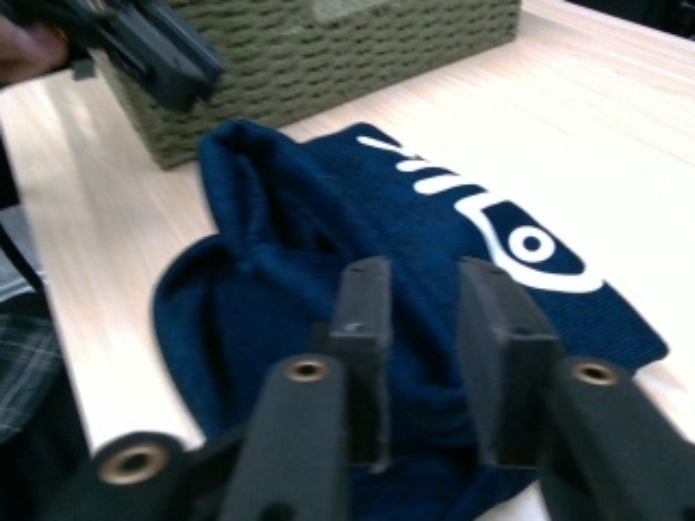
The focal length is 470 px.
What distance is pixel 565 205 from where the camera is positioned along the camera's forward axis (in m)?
0.297

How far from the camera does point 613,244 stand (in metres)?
0.271

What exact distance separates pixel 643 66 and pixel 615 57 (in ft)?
0.088

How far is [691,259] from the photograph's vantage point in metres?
0.258

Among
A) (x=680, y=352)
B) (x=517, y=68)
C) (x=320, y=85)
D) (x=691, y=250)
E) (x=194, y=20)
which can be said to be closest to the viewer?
(x=680, y=352)

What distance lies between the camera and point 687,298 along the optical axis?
0.240 meters

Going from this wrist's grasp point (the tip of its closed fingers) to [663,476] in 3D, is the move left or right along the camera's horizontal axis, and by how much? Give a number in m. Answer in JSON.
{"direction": "right", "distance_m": 0.020}

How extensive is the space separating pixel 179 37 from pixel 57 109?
1.026ft

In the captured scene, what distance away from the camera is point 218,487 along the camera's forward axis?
6.7 cm

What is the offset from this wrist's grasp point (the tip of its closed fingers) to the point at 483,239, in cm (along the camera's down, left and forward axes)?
(-1.9, -5.3, 12.1)

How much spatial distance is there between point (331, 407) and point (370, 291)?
0.032m

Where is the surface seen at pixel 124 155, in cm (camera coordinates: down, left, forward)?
(-8.5, 17.8, 38.8)

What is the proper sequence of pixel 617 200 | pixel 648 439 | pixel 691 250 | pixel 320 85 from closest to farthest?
pixel 648 439 < pixel 691 250 < pixel 617 200 < pixel 320 85

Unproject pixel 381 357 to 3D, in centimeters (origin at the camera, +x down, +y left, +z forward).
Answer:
(1.6, -0.6, 7.6)

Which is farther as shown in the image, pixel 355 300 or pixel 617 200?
pixel 617 200

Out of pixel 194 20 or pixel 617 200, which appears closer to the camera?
pixel 617 200

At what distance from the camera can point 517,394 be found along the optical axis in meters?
0.075

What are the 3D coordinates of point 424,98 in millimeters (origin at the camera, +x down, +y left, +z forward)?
(-139, -67, 403)

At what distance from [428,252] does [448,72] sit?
0.267m

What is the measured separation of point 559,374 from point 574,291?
0.154m

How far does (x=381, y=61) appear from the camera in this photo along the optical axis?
16.06 inches

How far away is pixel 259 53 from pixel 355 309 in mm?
318

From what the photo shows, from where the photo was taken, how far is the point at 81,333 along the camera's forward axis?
0.267m

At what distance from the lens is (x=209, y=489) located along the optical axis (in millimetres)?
66

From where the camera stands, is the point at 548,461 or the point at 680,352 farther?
the point at 680,352

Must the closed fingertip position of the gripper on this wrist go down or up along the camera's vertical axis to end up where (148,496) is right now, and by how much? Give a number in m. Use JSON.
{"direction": "down", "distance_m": 0.019}

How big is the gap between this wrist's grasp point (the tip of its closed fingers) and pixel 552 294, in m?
0.123
